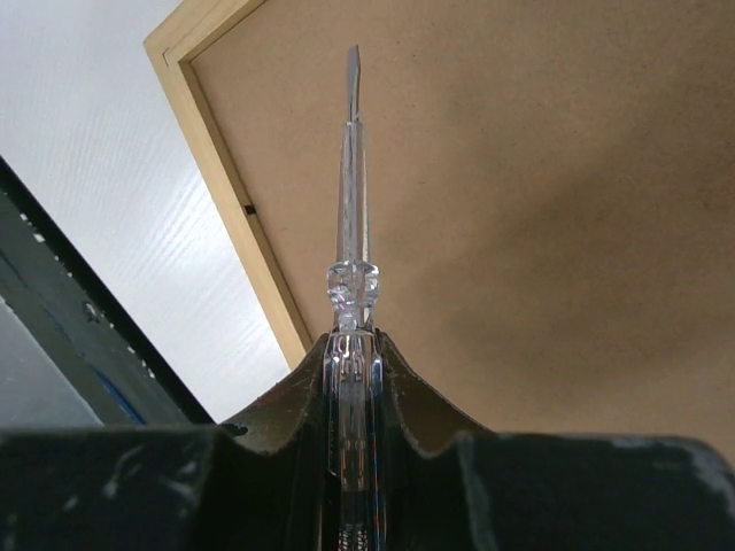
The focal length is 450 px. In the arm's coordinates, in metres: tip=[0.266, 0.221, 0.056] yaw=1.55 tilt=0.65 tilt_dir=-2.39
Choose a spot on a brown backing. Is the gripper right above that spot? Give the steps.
Brown backing: at (552, 138)
Spot straight below the gripper: (405, 292)
Offset right in the image ≈ 0.047 m
Offset up in the image ≈ 0.063 m
Image right, in the arm's axes = (cos(yaw), sin(yaw)) = (cos(1.55), sin(1.55)) = (0.021, 1.000)
Image up, in the arm's axes = (-sin(yaw), cos(yaw)) = (-1.000, 0.021)
Move = offset right * image right + offset up * image up = 0.047 * (0.021, 1.000) + 0.063 * (-1.000, 0.021) = (-0.062, 0.048) m
Goal = tip + move = (0.266, 0.221) + (-0.062, 0.048) = (0.204, 0.269) m
Distance to move = sqrt((-0.062)^2 + 0.048^2) = 0.078 m
Lined up (within 0.02 m)? 0.078 >= 0.02, so no
